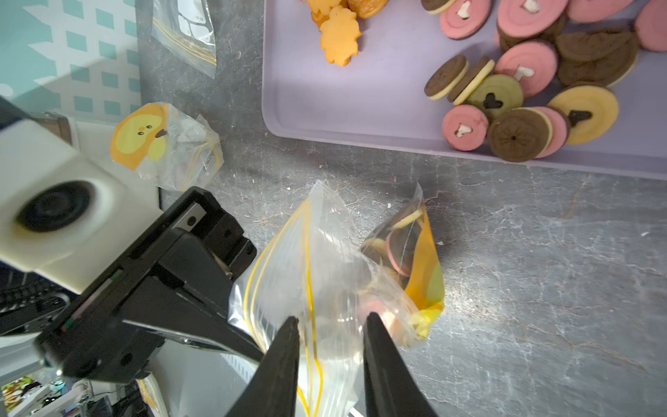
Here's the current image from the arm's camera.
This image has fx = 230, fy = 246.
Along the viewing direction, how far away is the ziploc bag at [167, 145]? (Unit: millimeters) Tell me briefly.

It's roughly 333 mm from the lens.

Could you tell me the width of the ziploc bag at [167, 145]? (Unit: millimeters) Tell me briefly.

Something like 110 mm.

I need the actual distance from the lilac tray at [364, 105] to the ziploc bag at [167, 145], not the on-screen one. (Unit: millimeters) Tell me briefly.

Best guess: 286 mm.

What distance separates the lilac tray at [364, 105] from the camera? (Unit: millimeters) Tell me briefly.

223 mm, roughly.

